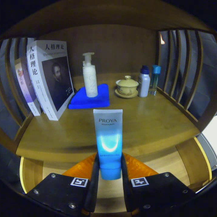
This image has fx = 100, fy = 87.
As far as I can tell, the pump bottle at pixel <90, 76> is 294mm from the camera.
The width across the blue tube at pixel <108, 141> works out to 32mm.
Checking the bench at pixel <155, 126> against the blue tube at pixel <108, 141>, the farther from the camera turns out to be the bench.
